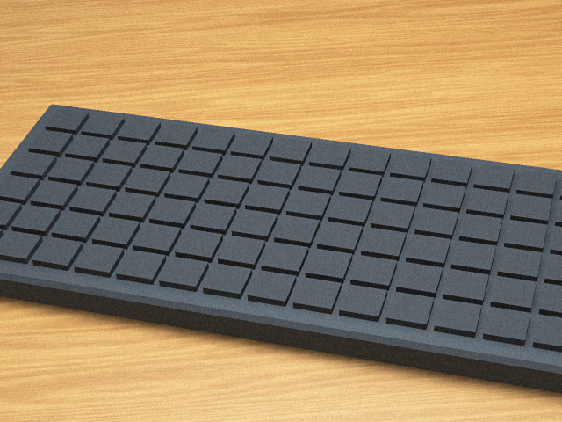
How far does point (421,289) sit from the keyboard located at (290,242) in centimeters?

6.3 centimetres

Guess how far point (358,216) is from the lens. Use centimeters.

53.8 centimetres

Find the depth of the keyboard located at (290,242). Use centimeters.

52.8 centimetres

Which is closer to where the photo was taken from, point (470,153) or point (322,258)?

point (322,258)

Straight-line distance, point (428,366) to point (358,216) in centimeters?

8.3 centimetres

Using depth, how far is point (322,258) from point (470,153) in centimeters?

12.2 centimetres

